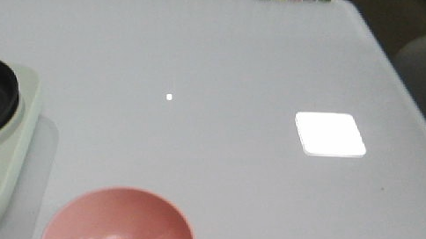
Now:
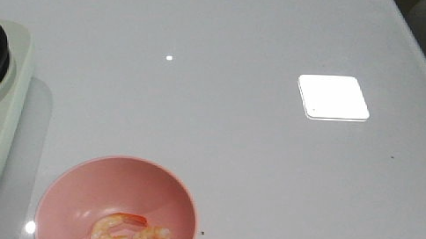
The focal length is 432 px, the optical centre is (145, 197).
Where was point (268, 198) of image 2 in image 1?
[265, 227]
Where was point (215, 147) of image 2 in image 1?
[212, 179]
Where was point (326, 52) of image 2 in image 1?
[318, 91]
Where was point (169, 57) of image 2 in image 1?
[169, 96]
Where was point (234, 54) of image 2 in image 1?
[230, 94]
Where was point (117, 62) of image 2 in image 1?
[120, 101]
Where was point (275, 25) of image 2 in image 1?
[269, 66]
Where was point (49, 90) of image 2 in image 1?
[55, 126]
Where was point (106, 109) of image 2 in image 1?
[108, 144]
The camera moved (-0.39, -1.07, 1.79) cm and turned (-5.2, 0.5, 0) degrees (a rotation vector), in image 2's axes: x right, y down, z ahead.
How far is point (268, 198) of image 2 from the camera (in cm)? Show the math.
Same point in image 1: (265, 227)
Lens distortion: small
With the camera's turn undone = (265, 227) rotated by (5.2, -0.5, 0) degrees = (261, 188)
Parallax in y = 188 − 198 = -10 px
Pixels from centre = 188 − 197 = -9 px
Depth = (focal length × move down − pixels from centre × move ahead) ÷ parallax = (432 × (-1.07) − (-9) × 1.79) ÷ (-10) = (-462.24 − (-16.11)) ÷ (-10) = -446.13 ÷ (-10) = 44.6 cm
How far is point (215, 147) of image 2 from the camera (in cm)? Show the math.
Same point in image 1: (212, 179)
Lens distortion: small
With the camera's turn undone = (212, 179) rotated by (5.2, -0.5, 0) degrees = (209, 140)
Parallax in y = 140 − 147 = -7 px, too small to triangulate
Estimated depth ≈ 48.4 cm
